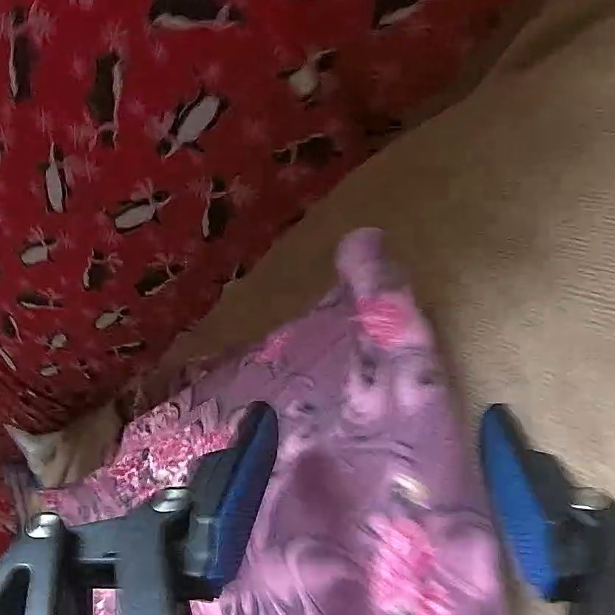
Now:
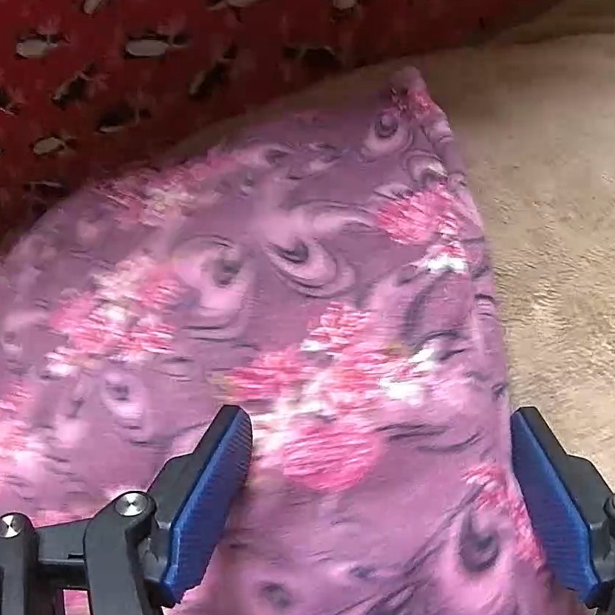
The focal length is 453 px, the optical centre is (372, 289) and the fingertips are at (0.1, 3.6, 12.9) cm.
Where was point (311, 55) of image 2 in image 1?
[306, 148]
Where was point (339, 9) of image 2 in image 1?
[303, 96]
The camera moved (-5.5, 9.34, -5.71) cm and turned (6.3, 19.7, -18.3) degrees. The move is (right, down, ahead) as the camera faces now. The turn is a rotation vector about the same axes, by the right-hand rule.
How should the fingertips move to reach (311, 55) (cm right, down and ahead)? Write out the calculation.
Same point in image 1: (306, 148)
Lens distortion: large, but it has little effect on this depth
Corrected for the turn = (306, 148) rotated by (-6.3, -19.7, 18.3) degrees = (185, 150)
Disparity in x = 185 - 311 = -126 px
Pixels from centre = 185 - 372 = -187 px
Depth = (focal length * move right - pixels from centre * move ahead) / disparity = (453 * (-5.5) - (-187) * (-5.71)) / (-126) = (-2491.5 - 1067.77) / (-126) = -3559.27 / (-126) = 28.2 cm
Right of the camera ≈ -4.2 cm
Down from the camera ≈ -16.2 cm
Offset = (right, down, depth) - fingertips = (-4.2, -16.2, 28.2) - (0.1, 3.6, 12.9) = (-4.3, -19.8, 15.3) cm
Would closing now pinch that exact spot? no
